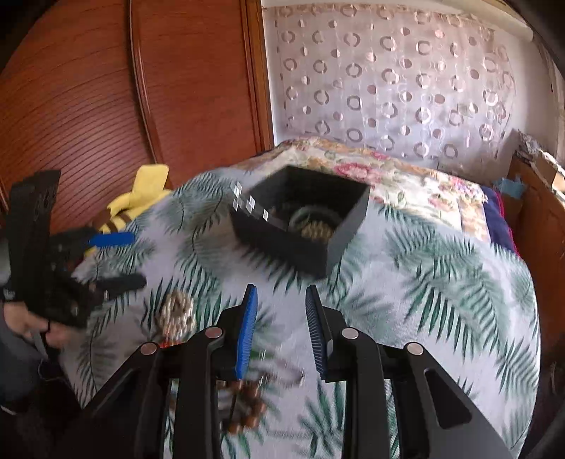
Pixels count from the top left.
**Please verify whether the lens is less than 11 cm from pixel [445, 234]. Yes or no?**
no

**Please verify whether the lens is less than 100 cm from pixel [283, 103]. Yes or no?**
no

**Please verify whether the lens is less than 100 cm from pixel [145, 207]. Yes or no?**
yes

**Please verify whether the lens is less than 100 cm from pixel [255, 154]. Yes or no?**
no

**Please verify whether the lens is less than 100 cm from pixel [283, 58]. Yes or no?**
no

